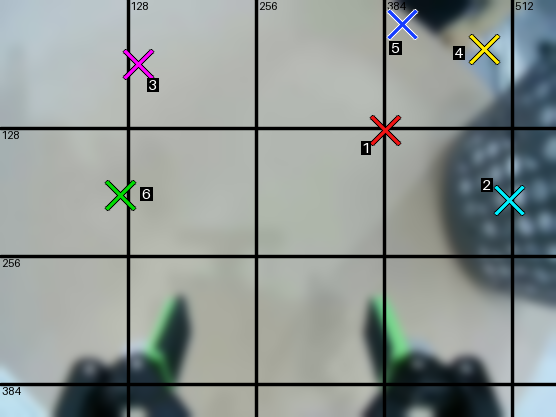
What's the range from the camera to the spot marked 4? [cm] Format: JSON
{"value_cm": 152.3}
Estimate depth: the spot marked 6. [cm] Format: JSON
{"value_cm": 23.3}
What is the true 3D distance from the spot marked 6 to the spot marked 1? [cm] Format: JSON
{"value_cm": 24.3}
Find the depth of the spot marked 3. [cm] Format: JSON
{"value_cm": 24.7}
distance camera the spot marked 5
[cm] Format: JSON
{"value_cm": 30.6}
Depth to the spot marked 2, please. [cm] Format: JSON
{"value_cm": 18.5}
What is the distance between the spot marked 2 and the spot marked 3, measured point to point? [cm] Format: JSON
{"value_cm": 32.9}
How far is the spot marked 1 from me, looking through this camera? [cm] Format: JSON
{"value_cm": 28.1}
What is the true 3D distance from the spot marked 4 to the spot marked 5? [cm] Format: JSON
{"value_cm": 191.1}
